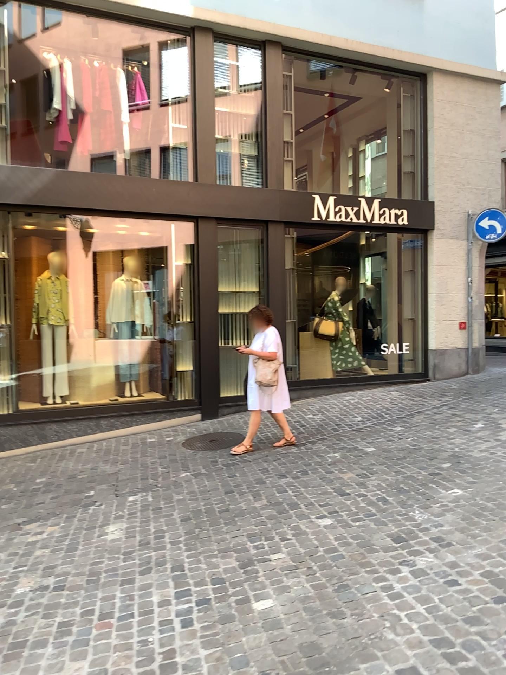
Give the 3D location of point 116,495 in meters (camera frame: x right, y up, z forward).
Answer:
(-1.21, -1.40, 4.91)

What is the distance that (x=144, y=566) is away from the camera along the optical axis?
343 cm

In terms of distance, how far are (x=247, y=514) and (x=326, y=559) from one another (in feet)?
3.27

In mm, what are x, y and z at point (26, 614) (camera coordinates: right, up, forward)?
(-1221, -1495, 3012)

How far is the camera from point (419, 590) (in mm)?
2768

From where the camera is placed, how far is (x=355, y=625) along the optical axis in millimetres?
2545

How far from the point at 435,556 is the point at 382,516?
68 centimetres

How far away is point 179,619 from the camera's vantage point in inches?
109

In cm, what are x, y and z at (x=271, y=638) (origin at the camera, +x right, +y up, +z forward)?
(8, -135, 252)

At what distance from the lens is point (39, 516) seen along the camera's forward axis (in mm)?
4586

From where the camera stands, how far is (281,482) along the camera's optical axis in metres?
4.75

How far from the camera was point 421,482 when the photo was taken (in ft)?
14.2

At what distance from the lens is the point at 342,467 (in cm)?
500

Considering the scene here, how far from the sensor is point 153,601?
9.79 feet
